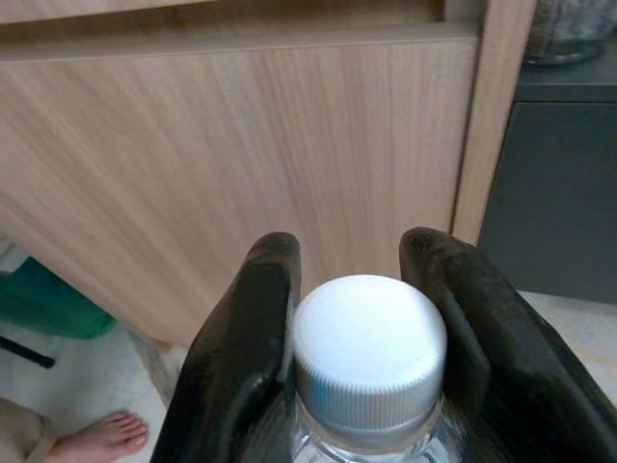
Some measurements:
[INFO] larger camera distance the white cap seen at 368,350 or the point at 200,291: The point at 200,291
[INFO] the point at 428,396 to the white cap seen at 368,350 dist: 0.012 metres
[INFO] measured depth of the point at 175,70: 0.218 metres
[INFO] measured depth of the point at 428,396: 0.062 metres
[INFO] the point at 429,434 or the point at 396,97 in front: The point at 429,434
